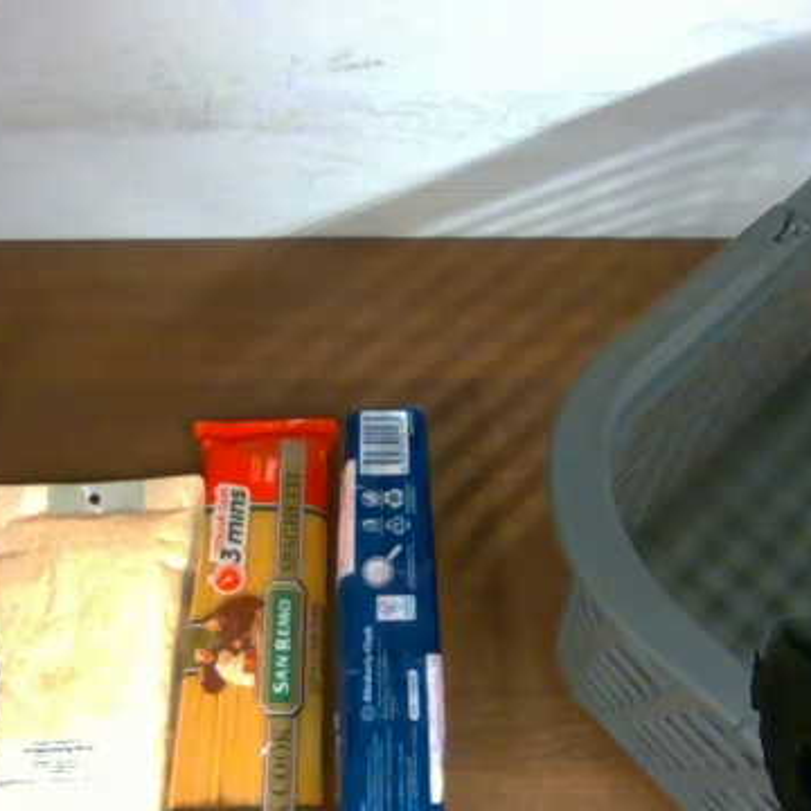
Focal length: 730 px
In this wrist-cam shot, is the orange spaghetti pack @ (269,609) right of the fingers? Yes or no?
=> No
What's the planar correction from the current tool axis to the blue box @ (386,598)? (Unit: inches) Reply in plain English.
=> Aligning the claw with the blue box @ (386,598) in the gripper's frame takes 0.4 in left and 8.3 in down.
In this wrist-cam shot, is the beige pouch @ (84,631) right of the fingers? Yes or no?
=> No
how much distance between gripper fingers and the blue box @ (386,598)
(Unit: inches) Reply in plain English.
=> The gap from the gripper tips to the blue box @ (386,598) is around 13.1 in.
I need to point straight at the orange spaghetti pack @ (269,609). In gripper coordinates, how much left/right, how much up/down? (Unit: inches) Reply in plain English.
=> To line the gripper up with the orange spaghetti pack @ (269,609) in its own frame, it should move 3.3 in left and 9.5 in down.
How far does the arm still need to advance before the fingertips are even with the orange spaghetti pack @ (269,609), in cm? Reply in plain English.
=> The forward distance from the fingertips along the approach axis to the orange spaghetti pack @ (269,609) is 28.4 cm.
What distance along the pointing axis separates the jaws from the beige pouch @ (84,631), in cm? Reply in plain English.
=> To be level with the beige pouch @ (84,631), the gripper must still advance 28.1 cm.
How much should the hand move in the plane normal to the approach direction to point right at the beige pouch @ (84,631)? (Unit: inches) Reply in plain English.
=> The sideways and vertical offset from the gripper's axis to the beige pouch @ (84,631) is 8.0 in left and 10.2 in down.
